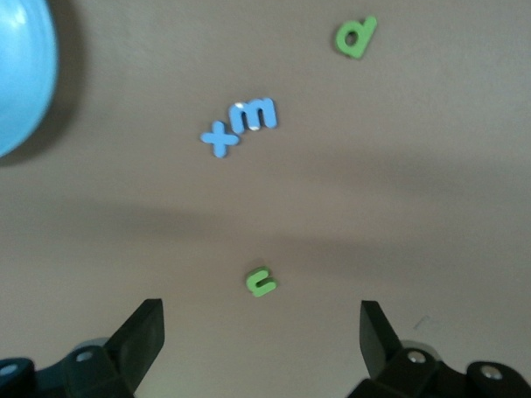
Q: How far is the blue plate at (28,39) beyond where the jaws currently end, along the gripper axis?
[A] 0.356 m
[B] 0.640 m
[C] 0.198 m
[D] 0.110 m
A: [D] 0.110 m
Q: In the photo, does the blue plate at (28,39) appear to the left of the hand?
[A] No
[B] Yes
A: [B] Yes
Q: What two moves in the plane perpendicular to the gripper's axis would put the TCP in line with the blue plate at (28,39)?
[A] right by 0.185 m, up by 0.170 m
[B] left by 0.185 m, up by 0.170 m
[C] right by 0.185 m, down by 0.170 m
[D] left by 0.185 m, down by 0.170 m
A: [B] left by 0.185 m, up by 0.170 m
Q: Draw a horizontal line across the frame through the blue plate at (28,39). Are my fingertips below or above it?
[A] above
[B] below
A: [B] below
